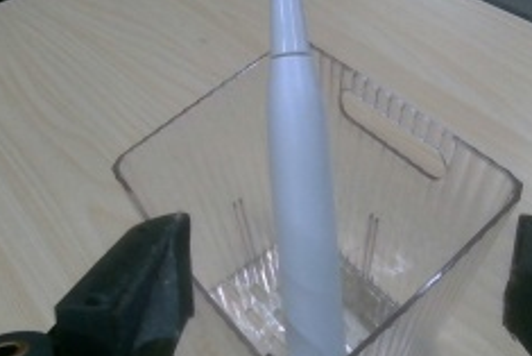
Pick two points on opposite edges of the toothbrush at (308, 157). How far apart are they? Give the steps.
Actual size ~ 2.2 cm
Edge pixels: (271, 161), (329, 156)
Size in pixels = sqrt((329 - 271)**2 + (161 - 156)**2) = 58 px
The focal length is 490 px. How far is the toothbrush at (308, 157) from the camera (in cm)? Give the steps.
Distance = focal length * actual size / size in pixels = 490 * 2.2 / 58 = 18.6 cm
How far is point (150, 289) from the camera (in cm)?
7.7
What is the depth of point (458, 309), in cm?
24.5
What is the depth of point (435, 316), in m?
0.176
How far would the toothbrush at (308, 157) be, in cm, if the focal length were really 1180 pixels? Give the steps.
Distance = focal length * actual size / size in pixels = 1180 * 2.2 / 58 = 44.8 cm
